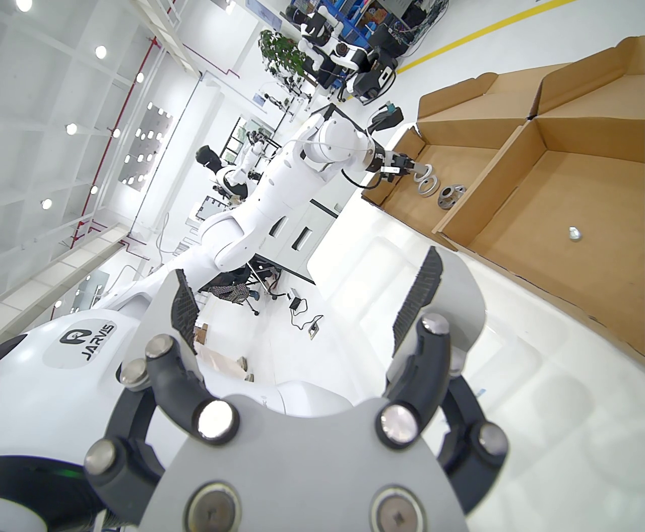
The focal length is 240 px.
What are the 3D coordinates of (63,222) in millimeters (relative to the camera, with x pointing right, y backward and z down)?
(-4474, -4269, -702)

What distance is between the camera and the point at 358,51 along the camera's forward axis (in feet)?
8.67

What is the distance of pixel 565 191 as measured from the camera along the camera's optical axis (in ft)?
1.00

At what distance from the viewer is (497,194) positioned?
0.37 meters

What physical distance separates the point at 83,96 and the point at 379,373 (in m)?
5.28

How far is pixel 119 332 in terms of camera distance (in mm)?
342

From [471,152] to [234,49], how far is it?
518.0 cm

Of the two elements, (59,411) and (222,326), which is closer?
(59,411)

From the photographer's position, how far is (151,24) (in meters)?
3.43

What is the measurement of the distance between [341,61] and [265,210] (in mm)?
2954

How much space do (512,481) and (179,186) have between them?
5.55 metres

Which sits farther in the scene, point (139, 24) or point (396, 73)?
point (139, 24)

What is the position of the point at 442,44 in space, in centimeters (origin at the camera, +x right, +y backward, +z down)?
(138.4, -226.4, -221.1)

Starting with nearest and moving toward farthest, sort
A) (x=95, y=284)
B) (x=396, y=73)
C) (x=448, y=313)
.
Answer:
(x=448, y=313) → (x=396, y=73) → (x=95, y=284)

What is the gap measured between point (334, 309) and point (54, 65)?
15.117 feet

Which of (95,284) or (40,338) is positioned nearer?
(40,338)

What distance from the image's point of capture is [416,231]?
517mm

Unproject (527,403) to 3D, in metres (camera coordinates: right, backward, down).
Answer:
(0.251, -0.252, 0.163)

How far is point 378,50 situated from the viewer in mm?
2769

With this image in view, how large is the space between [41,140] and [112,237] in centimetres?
241.1

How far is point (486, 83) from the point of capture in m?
0.59

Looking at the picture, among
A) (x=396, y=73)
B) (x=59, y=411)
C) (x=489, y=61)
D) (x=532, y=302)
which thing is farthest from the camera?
(x=396, y=73)

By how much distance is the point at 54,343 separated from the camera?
11.40 inches
